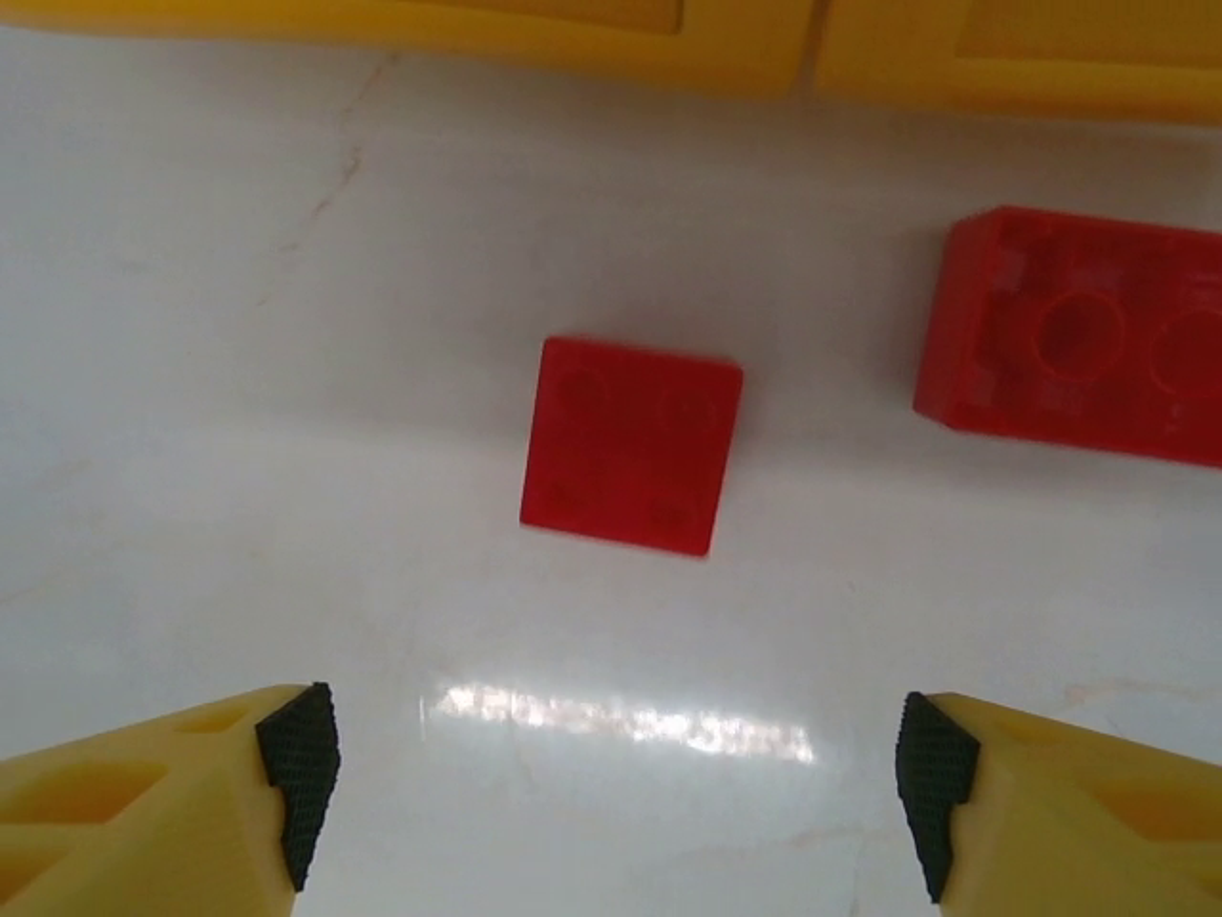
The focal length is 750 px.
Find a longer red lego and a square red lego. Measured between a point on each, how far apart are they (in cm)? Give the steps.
Longer red lego: at (1077, 337), depth ≈ 10.6 cm
Square red lego: at (631, 444), depth ≈ 11.8 cm
Difference across the image ≈ 6.5 cm
Depth difference = 11.8 - 10.6 = 1.2 cm
Straight-line distance = √(difference across the image² + depth difference²) = √(6.5² + 1.2²) = 6.6 cm
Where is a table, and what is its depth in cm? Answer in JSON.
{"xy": [228, 384], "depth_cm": 14.4}
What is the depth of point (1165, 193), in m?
0.120
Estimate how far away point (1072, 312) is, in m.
0.105
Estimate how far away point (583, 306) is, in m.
0.134
